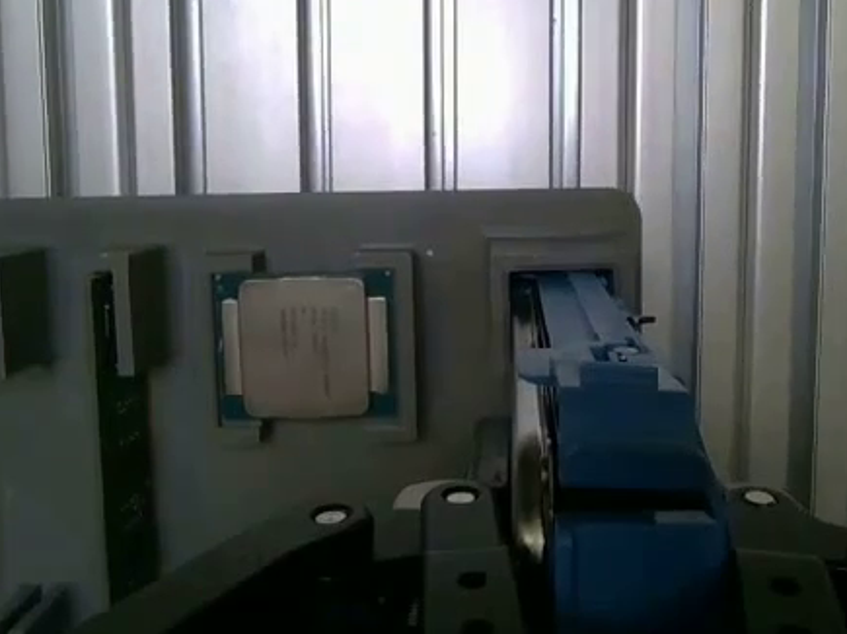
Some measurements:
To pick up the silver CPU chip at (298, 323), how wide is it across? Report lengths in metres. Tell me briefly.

Close to 0.037 meters.

